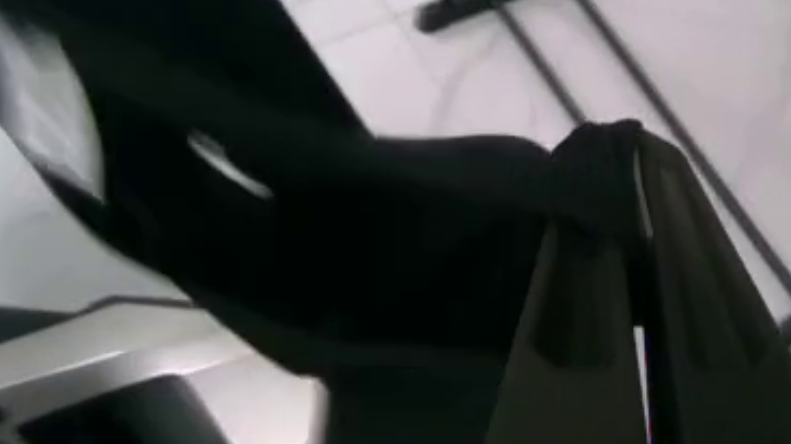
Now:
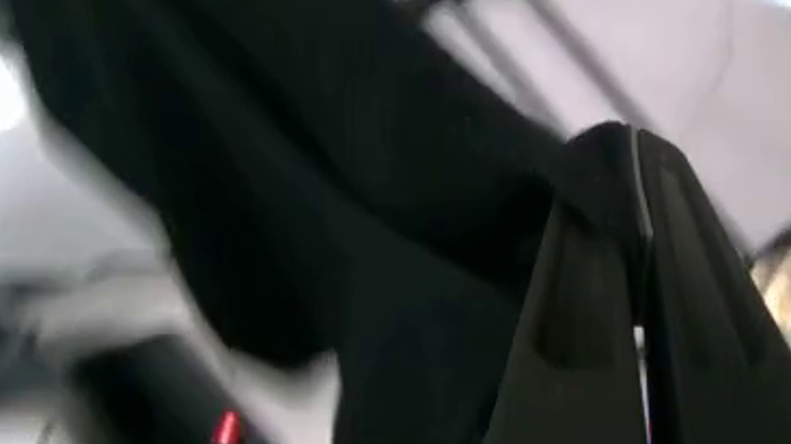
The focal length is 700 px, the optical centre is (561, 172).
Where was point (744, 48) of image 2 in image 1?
out of view
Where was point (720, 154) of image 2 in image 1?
[779, 185]
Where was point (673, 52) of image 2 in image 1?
[734, 70]
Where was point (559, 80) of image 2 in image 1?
[609, 95]
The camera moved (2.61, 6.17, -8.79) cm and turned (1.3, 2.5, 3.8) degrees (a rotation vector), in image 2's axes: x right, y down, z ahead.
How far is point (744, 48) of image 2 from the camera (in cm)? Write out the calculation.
Same point in image 1: out of view, so can't triangulate
Estimated depth ≈ 142.5 cm
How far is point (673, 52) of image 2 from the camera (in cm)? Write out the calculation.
Same point in image 1: (734, 70)
Lens distortion: small
With the camera's turn undone = (734, 70) rotated by (-1.3, -2.5, -3.8) degrees = (695, 77)
Disparity in y = 77 - 52 = 25 px
Pixels from centre = 77 - 172 = -95 px
Depth = (focal length · move down - pixels from centre · move ahead) / disparity = (700 · 6.17 - (-95) · (-8.79)) / 25 = (4319 - 835.05) / 25 = 3483.95 / 25 = 139.4 cm
